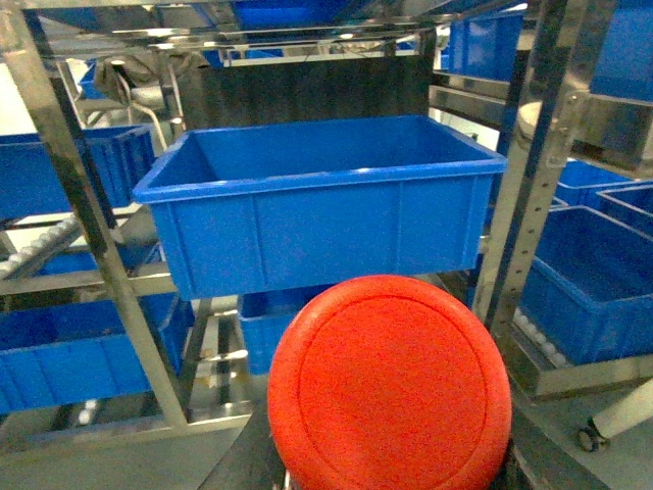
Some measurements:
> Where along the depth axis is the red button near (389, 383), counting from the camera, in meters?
0.067 m.
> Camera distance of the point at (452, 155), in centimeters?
65.8 cm.
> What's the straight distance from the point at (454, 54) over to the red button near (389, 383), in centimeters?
137.5 cm.
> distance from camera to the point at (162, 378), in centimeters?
81.1 cm.
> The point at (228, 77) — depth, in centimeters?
76.9 cm.
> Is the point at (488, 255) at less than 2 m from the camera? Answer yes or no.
Yes.
